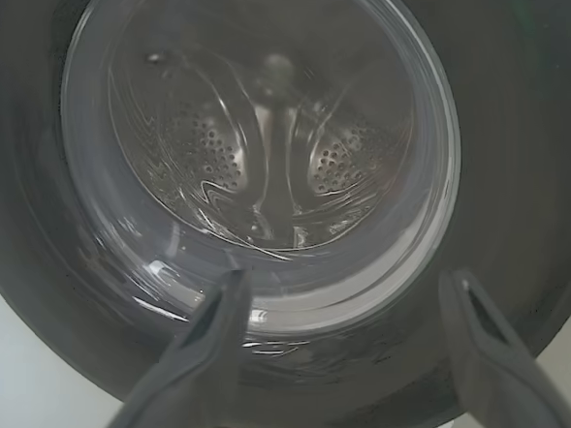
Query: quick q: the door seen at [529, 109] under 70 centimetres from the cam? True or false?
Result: True.
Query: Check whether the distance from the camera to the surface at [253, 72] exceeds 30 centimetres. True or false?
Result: True.
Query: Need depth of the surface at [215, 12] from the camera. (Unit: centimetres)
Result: Its depth is about 37.8 centimetres.
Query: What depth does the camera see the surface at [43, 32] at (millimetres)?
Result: Around 380 millimetres.
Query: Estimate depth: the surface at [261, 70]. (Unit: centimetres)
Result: Depth: 41.0 centimetres.
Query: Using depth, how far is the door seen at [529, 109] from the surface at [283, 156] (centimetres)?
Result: I'd say 23.5 centimetres.
